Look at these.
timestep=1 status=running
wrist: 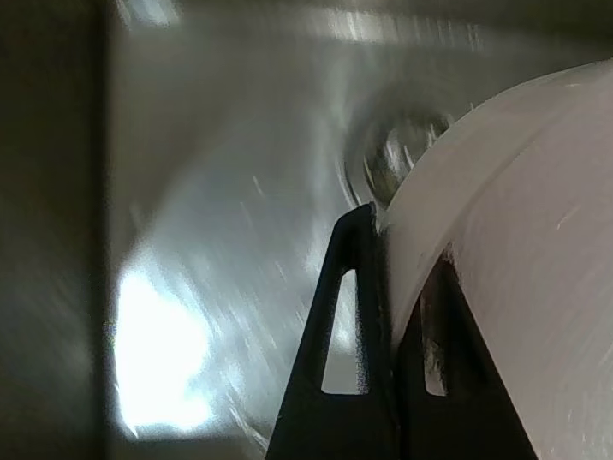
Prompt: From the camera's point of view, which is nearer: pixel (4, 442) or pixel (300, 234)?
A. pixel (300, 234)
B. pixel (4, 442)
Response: B. pixel (4, 442)

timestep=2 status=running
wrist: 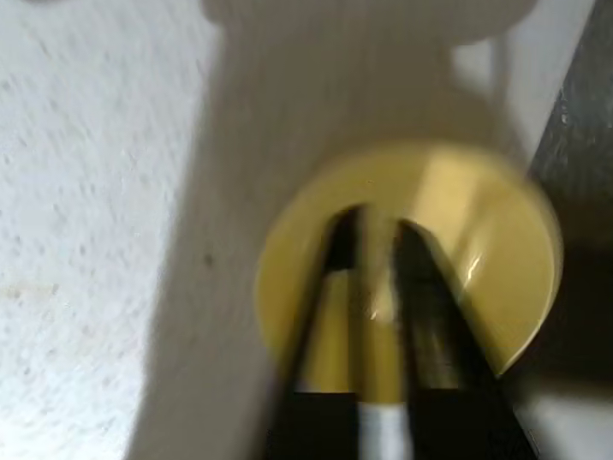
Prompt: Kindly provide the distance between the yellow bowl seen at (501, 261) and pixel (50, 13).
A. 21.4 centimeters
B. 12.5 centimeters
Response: A. 21.4 centimeters

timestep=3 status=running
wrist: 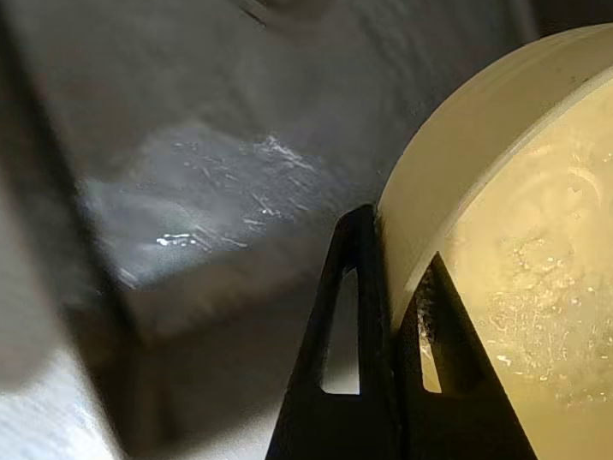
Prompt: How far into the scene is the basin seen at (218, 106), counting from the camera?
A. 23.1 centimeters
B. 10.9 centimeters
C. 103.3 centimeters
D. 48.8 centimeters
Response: D. 48.8 centimeters

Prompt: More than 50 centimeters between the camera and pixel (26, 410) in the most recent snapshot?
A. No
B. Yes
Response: A. No

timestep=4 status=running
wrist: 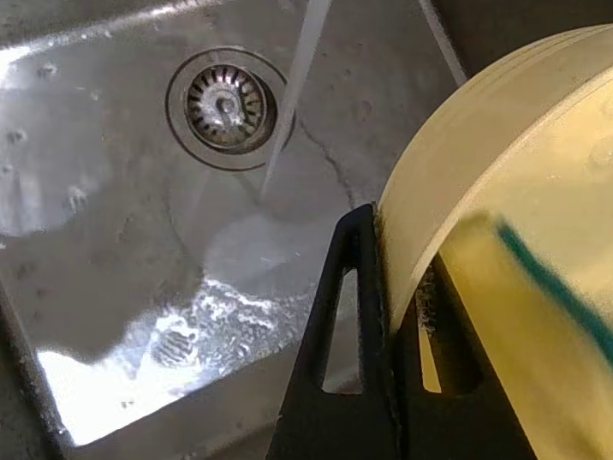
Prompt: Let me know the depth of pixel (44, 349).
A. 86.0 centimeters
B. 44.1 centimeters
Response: B. 44.1 centimeters

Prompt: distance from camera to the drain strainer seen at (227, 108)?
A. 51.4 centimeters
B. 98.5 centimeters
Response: A. 51.4 centimeters

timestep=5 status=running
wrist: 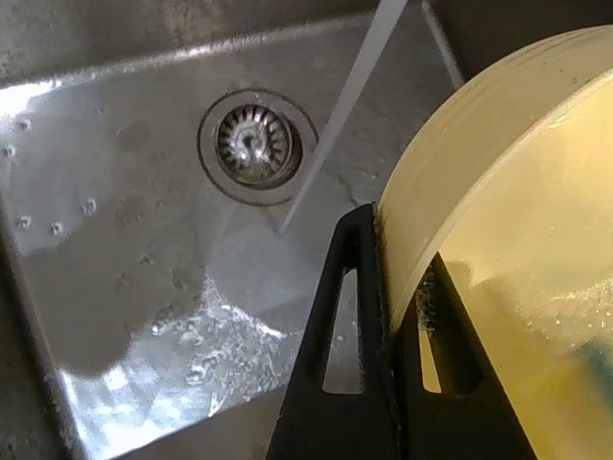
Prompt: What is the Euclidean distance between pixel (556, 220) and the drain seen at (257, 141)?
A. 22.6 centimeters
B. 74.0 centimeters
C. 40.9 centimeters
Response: C. 40.9 centimeters

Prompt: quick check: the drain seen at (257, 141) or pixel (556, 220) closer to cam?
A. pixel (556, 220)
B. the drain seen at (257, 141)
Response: A. pixel (556, 220)

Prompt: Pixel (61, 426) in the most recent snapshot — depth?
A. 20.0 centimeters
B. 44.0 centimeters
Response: B. 44.0 centimeters

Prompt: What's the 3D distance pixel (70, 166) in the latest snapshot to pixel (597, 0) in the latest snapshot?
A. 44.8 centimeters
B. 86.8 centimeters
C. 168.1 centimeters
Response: A. 44.8 centimeters

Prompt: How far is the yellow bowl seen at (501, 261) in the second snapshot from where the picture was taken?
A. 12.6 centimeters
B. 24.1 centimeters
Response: B. 24.1 centimeters

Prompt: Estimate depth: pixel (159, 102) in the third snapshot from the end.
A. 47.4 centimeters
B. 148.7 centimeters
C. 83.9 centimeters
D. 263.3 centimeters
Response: A. 47.4 centimeters

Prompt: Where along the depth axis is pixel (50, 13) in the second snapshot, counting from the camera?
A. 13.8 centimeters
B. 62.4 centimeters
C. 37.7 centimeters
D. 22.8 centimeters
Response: D. 22.8 centimeters

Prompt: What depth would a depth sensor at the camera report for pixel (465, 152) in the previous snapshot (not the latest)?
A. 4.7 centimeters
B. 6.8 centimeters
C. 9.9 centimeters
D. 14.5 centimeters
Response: C. 9.9 centimeters

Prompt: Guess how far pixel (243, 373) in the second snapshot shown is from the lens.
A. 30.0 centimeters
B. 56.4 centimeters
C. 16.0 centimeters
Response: A. 30.0 centimeters

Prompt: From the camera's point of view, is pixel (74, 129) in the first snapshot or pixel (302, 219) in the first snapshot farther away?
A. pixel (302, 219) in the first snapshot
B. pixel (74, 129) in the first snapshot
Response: A. pixel (302, 219) in the first snapshot

